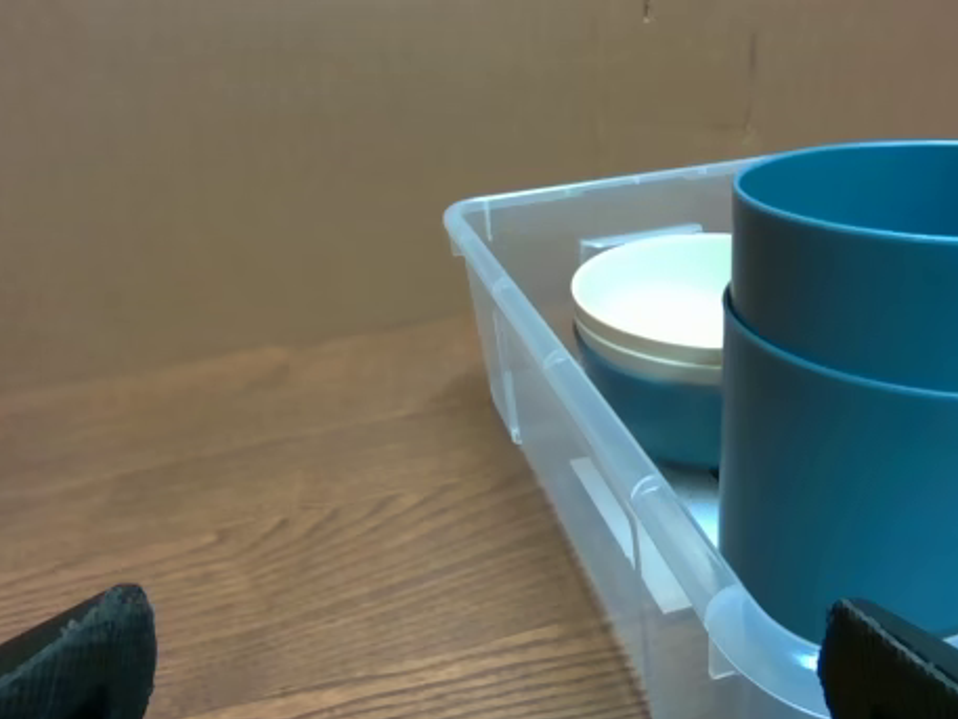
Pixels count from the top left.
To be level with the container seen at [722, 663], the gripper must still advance 3.8 cm.
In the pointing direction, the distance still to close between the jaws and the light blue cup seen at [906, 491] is 5.9 cm.
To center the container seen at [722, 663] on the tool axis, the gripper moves 5.2 cm to the right and 5.2 cm down.
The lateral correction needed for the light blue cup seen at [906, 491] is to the right.
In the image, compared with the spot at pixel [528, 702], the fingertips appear higher.
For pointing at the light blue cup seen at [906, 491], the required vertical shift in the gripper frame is down.
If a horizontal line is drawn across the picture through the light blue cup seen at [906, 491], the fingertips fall below it.
